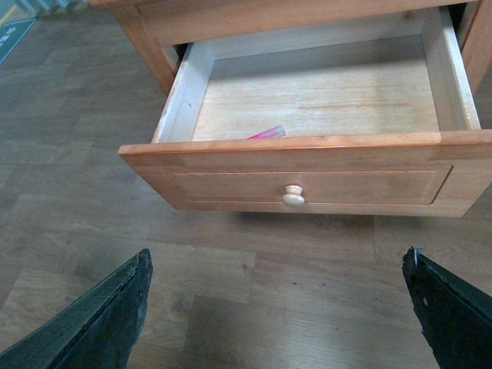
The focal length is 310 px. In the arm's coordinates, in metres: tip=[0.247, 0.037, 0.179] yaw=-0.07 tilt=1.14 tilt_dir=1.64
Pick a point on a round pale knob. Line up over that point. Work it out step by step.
Round pale knob: at (293, 199)
Where the gripper would land: (334, 367)
Gap right in the image ~ -0.011 m
Gap up in the image ~ 0.139 m
Image right, in the arm's axes = (cos(yaw), sin(yaw)) = (cos(-0.07), sin(-0.07)) = (0.998, -0.070)
Image up, in the arm's axes = (-sin(yaw), cos(yaw)) = (0.070, 0.998)
Move = gap right * image right + gap up * image up = -0.011 * (0.998, -0.070) + 0.139 * (0.070, 0.998) = (-0.001, 0.139) m
Target = tip + move = (0.247, 0.037) + (-0.001, 0.139) = (0.246, 0.176) m
Distance to move = sqrt((-0.001)**2 + 0.139**2) = 0.139 m
Lined up to begin with (within 0.02 m)? 0.139 >= 0.02, so no
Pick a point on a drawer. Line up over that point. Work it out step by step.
Drawer: at (367, 95)
Where the gripper would land: (334, 367)
Gap right in the image ~ 0.102 m
Gap up in the image ~ 0.304 m
Image right, in the arm's axes = (cos(yaw), sin(yaw)) = (cos(-0.07), sin(-0.07)) = (0.998, -0.070)
Image up, in the arm's axes = (-sin(yaw), cos(yaw)) = (0.070, 0.998)
Move = gap right * image right + gap up * image up = 0.102 * (0.998, -0.070) + 0.304 * (0.070, 0.998) = (0.123, 0.296) m
Target = tip + move = (0.247, 0.037) + (0.123, 0.296) = (0.370, 0.333) m
Distance to move = sqrt(0.123**2 + 0.296**2) = 0.321 m
Lined up to begin with (within 0.02 m)? 0.321 >= 0.02, so no
